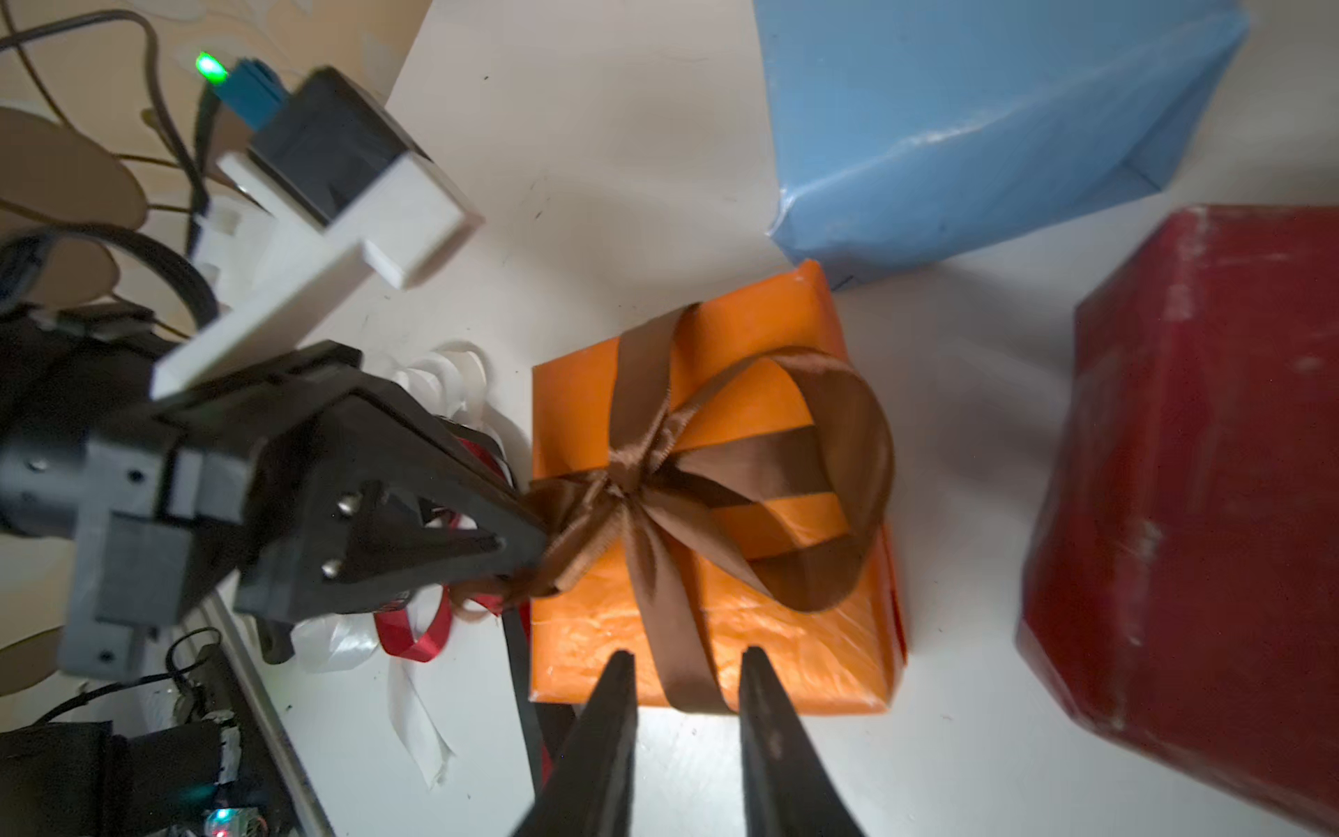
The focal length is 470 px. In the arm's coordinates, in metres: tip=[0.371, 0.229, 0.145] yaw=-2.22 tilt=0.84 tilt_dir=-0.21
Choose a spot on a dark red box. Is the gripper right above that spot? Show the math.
Dark red box: pixel (1178, 635)
Spot straight below the gripper: (765, 633)
Error right in the picture: about 0.098 m
Error up in the picture: about 0.007 m
Picture right, in the arm's axes = (cos(yaw), sin(yaw)) = (cos(-2.22), sin(-2.22)) = (-0.605, -0.797)
Picture up, in the arm's axes = (-sin(yaw), cos(yaw)) = (0.797, -0.605)
Move = error right * picture right + error up * picture up = 0.098 * (-0.605, -0.797) + 0.007 * (0.797, -0.605) = (-0.054, -0.082) m
New position = tip + move = (0.371, 0.229) + (-0.054, -0.082) = (0.317, 0.147) m
Length of the move = sqrt((-0.054)^2 + (-0.082)^2) = 0.098 m
Lined up (within 0.02 m)? 0.098 >= 0.02, so no
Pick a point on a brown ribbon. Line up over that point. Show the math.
Brown ribbon: pixel (648, 498)
Spot straight below the gripper: (765, 633)
Error right in the picture: about -0.033 m
Error up in the picture: about 0.039 m
Picture right, in the arm's axes = (cos(yaw), sin(yaw)) = (cos(-2.22), sin(-2.22)) = (-0.605, -0.797)
Picture up, in the arm's axes = (-sin(yaw), cos(yaw)) = (0.797, -0.605)
Move = error right * picture right + error up * picture up = -0.033 * (-0.605, -0.797) + 0.039 * (0.797, -0.605) = (0.051, 0.003) m
New position = tip + move = (0.371, 0.229) + (0.051, 0.003) = (0.422, 0.232) m
Length of the move = sqrt(0.051^2 + 0.003^2) = 0.051 m
Already lined up (within 0.02 m)? 0.051 >= 0.02, so no
